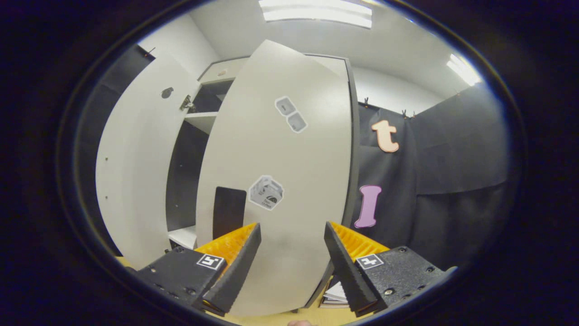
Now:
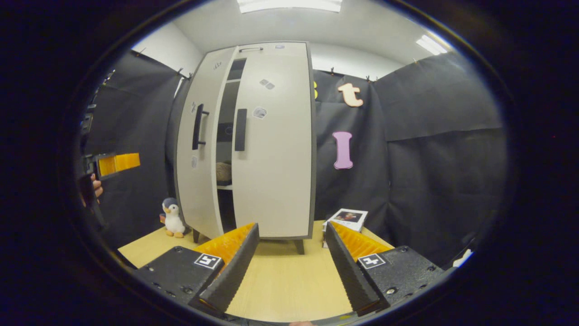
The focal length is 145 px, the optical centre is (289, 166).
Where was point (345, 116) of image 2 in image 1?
[378, 164]
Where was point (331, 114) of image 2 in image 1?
[363, 161]
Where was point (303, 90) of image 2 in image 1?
[340, 149]
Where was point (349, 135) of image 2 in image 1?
[378, 189]
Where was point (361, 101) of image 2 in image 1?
[396, 145]
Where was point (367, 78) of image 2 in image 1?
[403, 112]
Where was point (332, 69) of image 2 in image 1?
[366, 100]
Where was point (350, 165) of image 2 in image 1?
[372, 223]
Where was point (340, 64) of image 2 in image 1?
[376, 94]
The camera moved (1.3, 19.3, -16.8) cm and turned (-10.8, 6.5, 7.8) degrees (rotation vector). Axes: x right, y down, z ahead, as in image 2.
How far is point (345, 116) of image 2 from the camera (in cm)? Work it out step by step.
In image 1: (378, 164)
Lens distortion: too large to triangulate
Estimated depth ≈ 97.8 cm
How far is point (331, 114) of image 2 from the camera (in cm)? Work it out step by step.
In image 1: (363, 161)
Lens distortion: too large to triangulate
Estimated depth ≈ 96.8 cm
